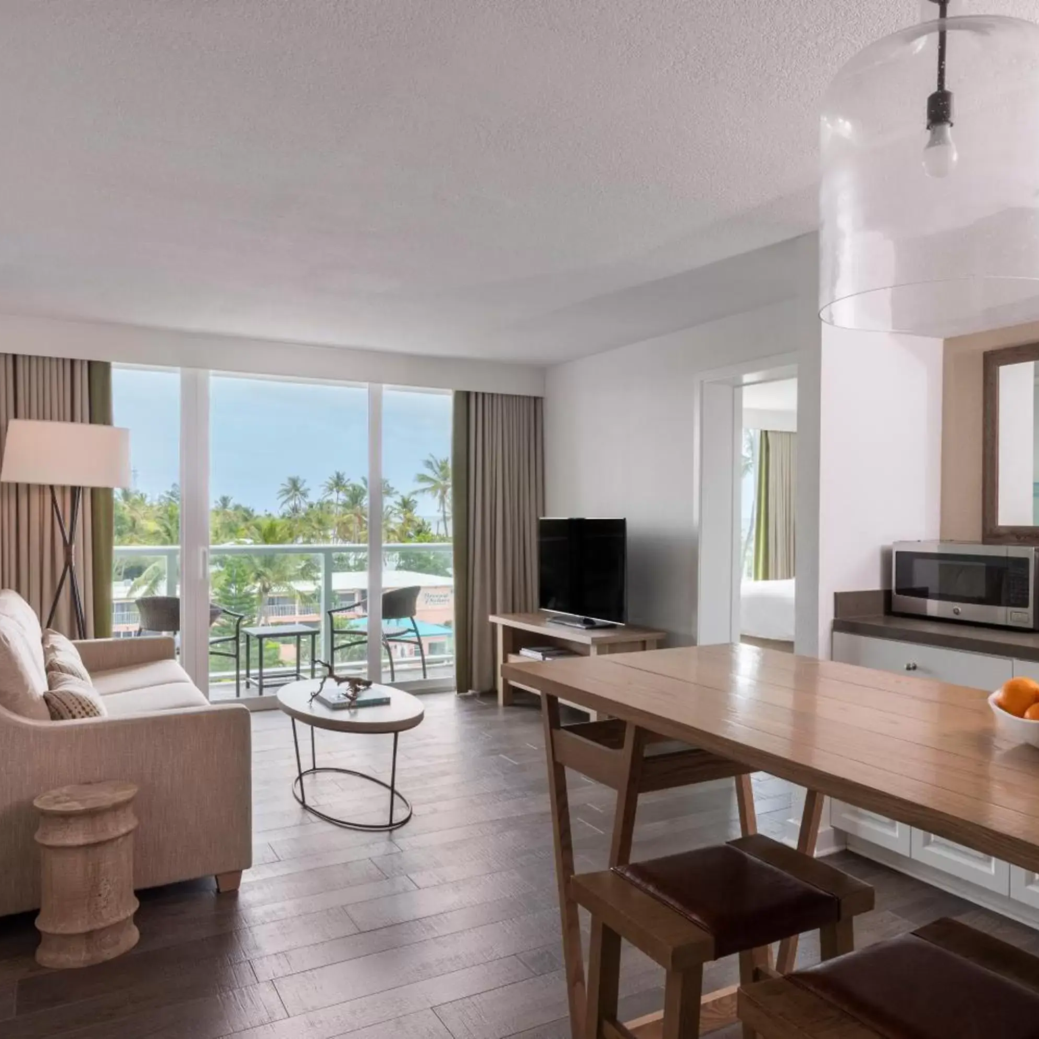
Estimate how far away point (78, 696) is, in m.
2.94
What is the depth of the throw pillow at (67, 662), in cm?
370.5
